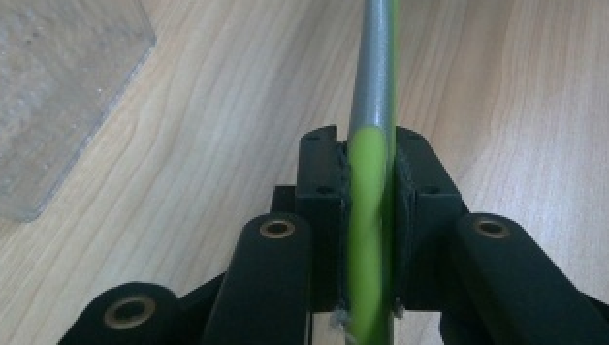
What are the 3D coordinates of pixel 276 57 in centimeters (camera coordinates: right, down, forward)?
(-1.3, -5.3, 19.1)

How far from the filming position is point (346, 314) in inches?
3.05

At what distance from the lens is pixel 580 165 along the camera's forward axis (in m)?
0.161

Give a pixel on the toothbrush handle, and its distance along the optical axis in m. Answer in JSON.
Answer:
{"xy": [371, 208], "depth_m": 0.072}

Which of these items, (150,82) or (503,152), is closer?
(503,152)

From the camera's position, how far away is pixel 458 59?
18.5 cm

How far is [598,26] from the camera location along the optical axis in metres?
0.189

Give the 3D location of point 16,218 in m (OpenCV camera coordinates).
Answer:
(-0.106, 0.017, 0.159)

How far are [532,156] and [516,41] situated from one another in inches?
2.34

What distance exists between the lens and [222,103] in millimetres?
182

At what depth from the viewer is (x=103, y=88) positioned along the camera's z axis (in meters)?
0.175

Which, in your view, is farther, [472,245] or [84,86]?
[84,86]

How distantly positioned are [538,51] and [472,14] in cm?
3.5

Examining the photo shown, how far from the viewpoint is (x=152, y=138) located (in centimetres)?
17.7

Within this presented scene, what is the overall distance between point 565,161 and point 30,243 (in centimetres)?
20.7

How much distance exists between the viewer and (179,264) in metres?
0.154

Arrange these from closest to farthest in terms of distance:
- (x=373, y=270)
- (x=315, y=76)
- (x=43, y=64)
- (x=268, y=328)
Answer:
(x=268, y=328) → (x=373, y=270) → (x=43, y=64) → (x=315, y=76)

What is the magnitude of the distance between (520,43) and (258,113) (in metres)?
0.124
